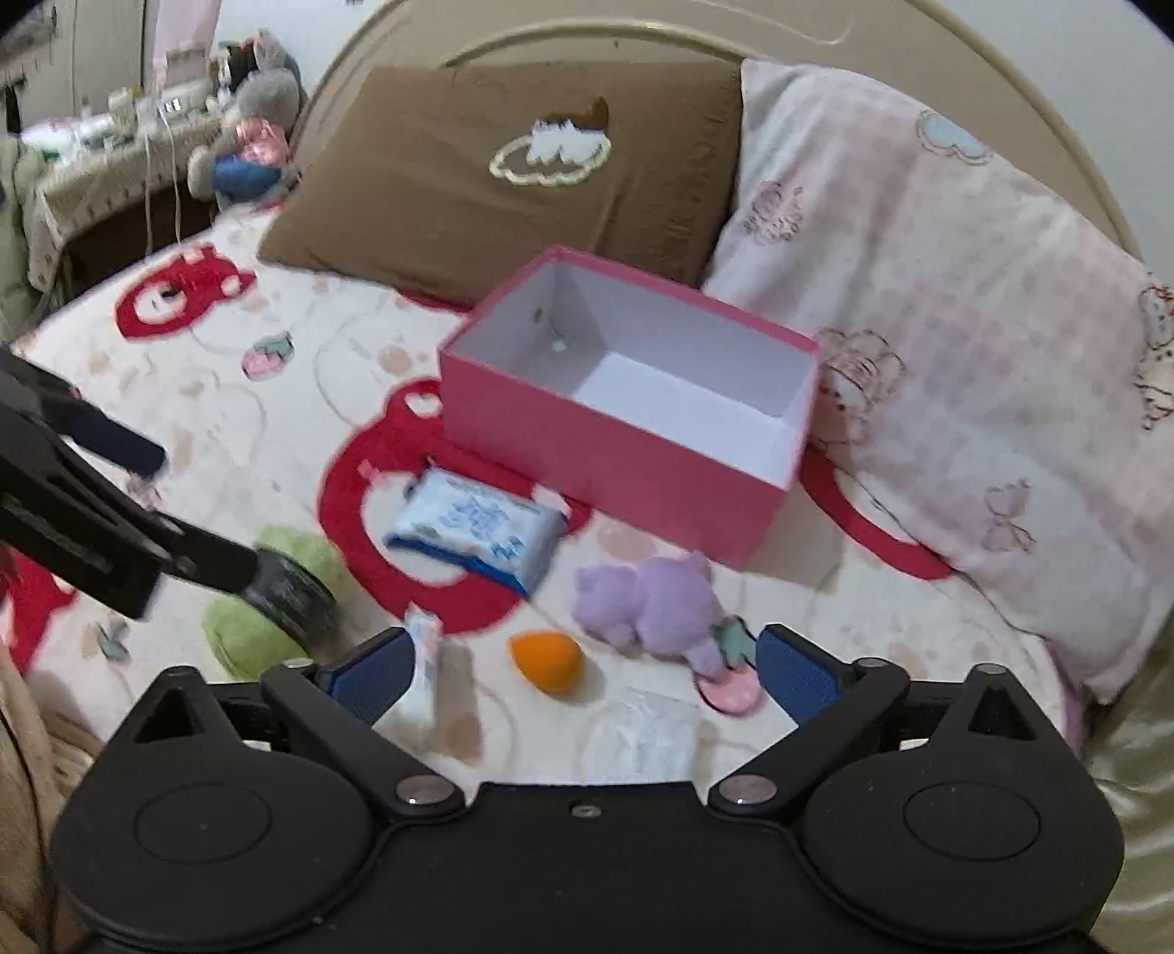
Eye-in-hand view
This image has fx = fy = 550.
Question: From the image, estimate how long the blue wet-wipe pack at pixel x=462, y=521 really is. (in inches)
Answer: 4.9 in

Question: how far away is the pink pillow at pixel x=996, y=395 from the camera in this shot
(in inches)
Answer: 15.6 in

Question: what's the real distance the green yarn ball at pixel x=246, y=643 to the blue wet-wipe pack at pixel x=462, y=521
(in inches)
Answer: 7.4 in

